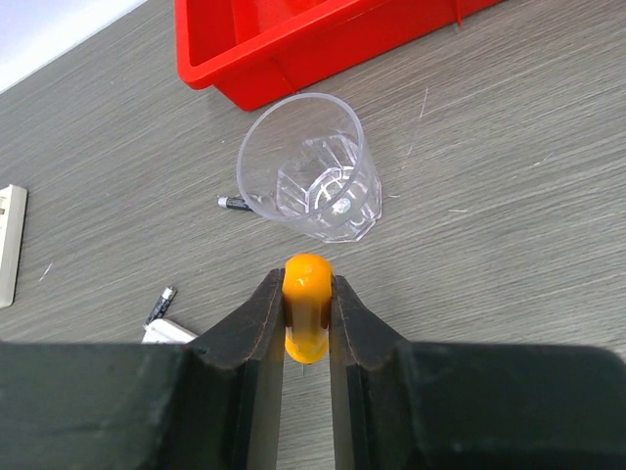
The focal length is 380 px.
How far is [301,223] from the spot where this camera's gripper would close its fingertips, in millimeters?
80

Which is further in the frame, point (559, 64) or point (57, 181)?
point (57, 181)

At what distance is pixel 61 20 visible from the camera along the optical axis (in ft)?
1.713

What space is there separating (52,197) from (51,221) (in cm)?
3.3

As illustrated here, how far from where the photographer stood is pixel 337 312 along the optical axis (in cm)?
10.1

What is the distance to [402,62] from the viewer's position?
12.56 inches

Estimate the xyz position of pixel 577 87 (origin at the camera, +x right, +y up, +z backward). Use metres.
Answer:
(0.180, 0.101, -0.260)

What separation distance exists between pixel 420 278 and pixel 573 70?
180mm

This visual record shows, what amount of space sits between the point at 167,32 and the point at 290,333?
0.452 metres

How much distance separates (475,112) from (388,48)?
94mm

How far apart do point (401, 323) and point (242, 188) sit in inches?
5.53

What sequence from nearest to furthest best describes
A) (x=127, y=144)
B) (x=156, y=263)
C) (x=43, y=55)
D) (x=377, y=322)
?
(x=377, y=322), (x=156, y=263), (x=127, y=144), (x=43, y=55)

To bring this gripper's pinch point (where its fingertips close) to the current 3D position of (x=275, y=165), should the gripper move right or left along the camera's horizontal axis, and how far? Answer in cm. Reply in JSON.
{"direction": "left", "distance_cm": 2.5}

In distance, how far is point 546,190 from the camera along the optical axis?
0.250 m

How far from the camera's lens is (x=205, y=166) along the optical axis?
14.70 inches

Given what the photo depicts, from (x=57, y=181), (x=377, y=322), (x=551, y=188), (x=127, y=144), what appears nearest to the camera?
(x=377, y=322)

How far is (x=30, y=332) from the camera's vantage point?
407 mm

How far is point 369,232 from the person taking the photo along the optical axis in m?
0.290

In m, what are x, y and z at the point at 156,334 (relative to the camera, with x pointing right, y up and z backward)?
(-0.132, -0.084, -0.320)

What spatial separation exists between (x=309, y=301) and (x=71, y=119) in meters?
0.506

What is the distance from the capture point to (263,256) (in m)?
0.321

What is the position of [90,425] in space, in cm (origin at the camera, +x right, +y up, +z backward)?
(-1.7, -1.5, -2.9)

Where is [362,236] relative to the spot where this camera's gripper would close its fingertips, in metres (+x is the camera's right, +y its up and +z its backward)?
(0.039, 0.017, -0.141)

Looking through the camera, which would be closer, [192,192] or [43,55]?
[192,192]

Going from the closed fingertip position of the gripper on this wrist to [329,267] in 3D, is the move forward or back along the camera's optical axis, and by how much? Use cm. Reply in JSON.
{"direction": "back", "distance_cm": 2.4}

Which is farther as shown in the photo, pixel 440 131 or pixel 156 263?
pixel 156 263

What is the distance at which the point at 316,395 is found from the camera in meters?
0.273
